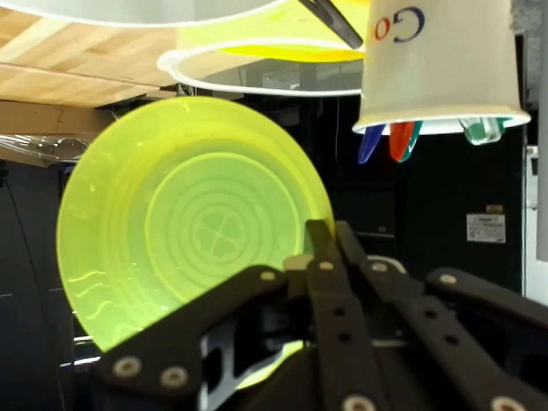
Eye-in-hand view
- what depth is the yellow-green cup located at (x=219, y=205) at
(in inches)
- 7.8 in
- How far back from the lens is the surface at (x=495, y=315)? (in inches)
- 4.3 in
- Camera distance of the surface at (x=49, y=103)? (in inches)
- 34.6 in
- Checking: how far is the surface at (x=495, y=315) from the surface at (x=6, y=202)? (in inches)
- 224.0 in
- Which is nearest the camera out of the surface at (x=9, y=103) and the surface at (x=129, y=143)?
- the surface at (x=129, y=143)
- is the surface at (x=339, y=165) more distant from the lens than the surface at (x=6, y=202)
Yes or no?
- no
